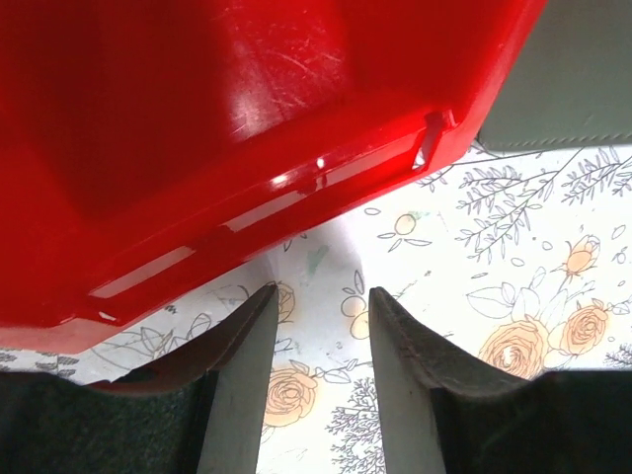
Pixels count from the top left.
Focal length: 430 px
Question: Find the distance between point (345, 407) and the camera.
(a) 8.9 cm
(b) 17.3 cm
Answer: (b) 17.3 cm

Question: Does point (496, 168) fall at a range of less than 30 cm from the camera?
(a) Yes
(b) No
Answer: (a) Yes

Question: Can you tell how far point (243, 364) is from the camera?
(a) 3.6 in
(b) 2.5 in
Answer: (a) 3.6 in

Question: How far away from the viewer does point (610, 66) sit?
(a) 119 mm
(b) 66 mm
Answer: (a) 119 mm

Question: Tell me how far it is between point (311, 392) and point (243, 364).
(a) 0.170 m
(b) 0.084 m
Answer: (b) 0.084 m

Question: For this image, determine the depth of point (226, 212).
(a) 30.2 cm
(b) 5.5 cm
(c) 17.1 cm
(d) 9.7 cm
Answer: (d) 9.7 cm

